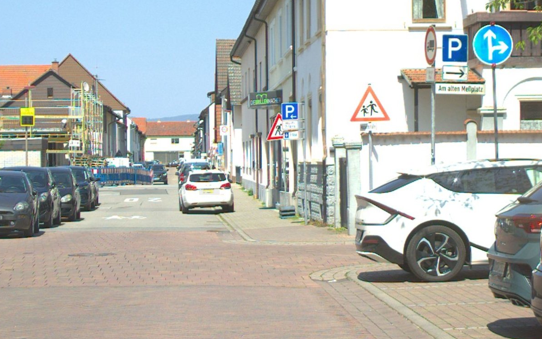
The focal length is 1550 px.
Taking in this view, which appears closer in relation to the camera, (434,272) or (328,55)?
(434,272)

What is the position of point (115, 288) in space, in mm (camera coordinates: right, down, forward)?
(-1934, 1465, 19181)

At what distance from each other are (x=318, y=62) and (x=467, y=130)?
7247 mm

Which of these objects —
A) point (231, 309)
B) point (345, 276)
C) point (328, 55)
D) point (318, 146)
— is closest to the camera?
point (231, 309)

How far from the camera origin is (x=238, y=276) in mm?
21454

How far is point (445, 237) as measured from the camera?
1997 cm

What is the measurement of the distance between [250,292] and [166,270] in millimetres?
3534

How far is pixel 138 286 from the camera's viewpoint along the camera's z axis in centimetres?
1940

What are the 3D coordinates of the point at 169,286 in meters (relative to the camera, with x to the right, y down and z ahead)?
(-1.28, 1.46, 19.45)

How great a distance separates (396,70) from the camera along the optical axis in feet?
117

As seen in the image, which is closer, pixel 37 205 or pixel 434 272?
pixel 434 272

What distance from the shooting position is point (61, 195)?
40.4 meters

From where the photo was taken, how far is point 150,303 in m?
17.2

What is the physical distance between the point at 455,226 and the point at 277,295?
282 cm

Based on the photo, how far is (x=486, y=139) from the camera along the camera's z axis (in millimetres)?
31487

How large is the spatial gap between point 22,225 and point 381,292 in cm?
1647

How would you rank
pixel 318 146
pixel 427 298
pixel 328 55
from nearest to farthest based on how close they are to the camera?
pixel 427 298, pixel 328 55, pixel 318 146

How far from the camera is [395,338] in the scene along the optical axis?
1405cm

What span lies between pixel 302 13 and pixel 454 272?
27.8 m

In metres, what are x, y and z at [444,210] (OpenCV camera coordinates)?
(2.21, 0.52, 19.83)

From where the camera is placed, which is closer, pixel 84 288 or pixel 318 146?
pixel 84 288

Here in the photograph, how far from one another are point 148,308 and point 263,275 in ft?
18.2

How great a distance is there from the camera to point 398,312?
16.6 meters
